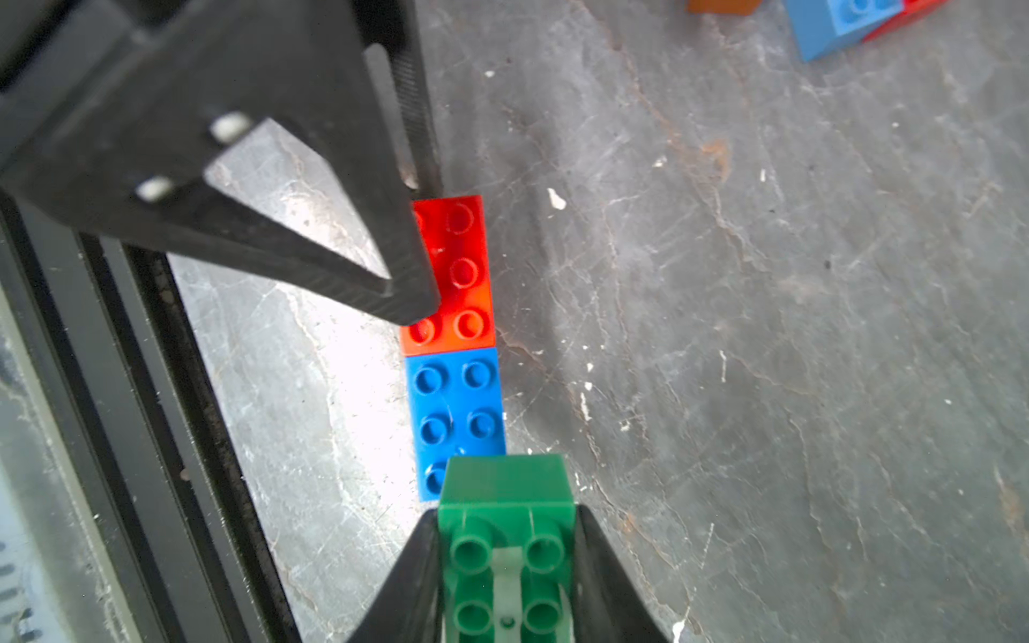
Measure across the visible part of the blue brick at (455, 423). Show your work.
Actual size ≈ 3.0 cm
Edges: (413, 428), (502, 419)
Size in the image = sqrt((502 - 413)^2 + (428 - 419)^2) = 89 px
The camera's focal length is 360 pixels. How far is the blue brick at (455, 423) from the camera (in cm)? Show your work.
Depth = focal length * actual size / size in the image = 360 * 3.0 / 89 = 12.1 cm
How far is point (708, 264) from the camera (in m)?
0.18
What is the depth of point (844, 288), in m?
0.18
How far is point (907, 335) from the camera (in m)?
0.19
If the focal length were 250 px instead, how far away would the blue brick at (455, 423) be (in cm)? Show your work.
Depth = focal length * actual size / size in the image = 250 * 3.0 / 89 = 8.4 cm
